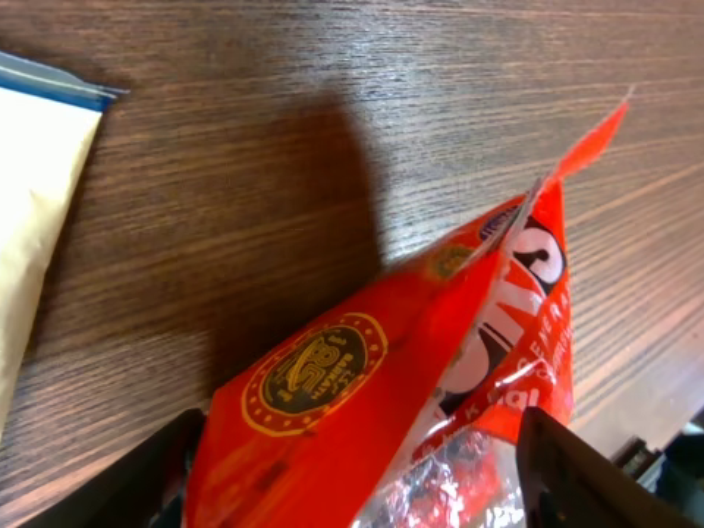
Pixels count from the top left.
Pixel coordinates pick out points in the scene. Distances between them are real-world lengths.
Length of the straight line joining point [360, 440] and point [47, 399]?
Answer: 7.2 cm
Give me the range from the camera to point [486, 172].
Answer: 15.4 cm
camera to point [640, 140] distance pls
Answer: 20.3 cm
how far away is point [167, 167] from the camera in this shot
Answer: 10.0 cm
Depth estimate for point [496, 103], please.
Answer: 14.7 cm
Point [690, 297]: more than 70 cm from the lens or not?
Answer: No
